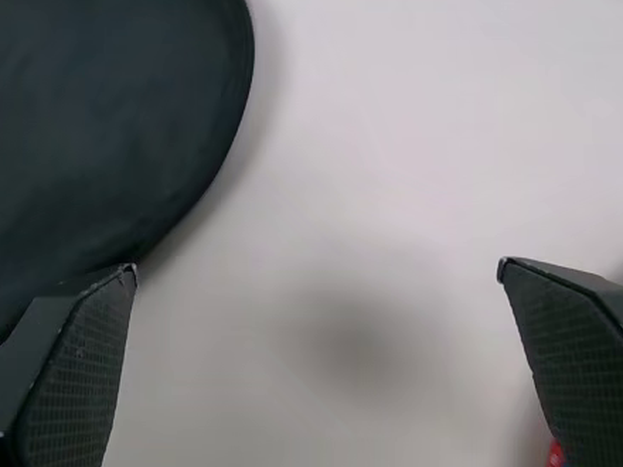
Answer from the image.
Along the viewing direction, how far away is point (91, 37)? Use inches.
Somewhere near 8.9 in.
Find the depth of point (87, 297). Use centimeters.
Close to 7.7 cm.
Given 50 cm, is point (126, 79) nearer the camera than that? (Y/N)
Y.
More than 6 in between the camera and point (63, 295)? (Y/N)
N.
